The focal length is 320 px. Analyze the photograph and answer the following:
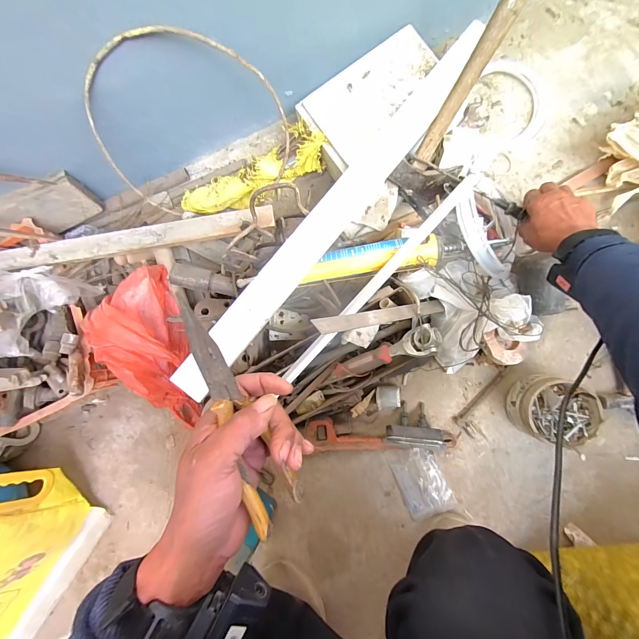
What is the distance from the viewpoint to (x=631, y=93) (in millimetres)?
589

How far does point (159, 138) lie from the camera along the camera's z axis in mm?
607

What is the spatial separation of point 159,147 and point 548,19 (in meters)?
0.80

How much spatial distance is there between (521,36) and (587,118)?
8.22 inches

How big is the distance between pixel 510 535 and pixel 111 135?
0.99 metres

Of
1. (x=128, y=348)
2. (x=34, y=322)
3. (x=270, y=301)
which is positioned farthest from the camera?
(x=34, y=322)

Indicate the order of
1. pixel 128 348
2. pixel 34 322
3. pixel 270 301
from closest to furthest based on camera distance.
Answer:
pixel 270 301
pixel 128 348
pixel 34 322

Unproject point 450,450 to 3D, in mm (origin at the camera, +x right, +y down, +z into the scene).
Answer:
(240, 239, 579)

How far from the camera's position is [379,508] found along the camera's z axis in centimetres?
59.1

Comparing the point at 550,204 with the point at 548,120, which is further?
the point at 548,120

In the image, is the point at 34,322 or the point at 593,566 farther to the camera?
the point at 34,322

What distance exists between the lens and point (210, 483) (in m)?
0.20

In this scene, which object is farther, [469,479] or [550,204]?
[469,479]

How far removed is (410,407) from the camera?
0.59 meters

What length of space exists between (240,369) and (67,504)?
42.0 cm

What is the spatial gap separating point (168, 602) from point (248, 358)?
15.04 inches

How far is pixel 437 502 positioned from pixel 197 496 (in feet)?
1.68

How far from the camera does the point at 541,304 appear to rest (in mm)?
530

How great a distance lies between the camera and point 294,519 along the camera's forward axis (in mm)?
596

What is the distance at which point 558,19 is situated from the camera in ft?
2.02

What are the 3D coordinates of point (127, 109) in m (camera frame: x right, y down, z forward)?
(-0.320, -0.349, 0.527)

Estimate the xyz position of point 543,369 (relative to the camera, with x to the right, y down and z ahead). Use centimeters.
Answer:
(41.1, 9.2, 58.0)

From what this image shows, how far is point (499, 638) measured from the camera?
0.686 ft
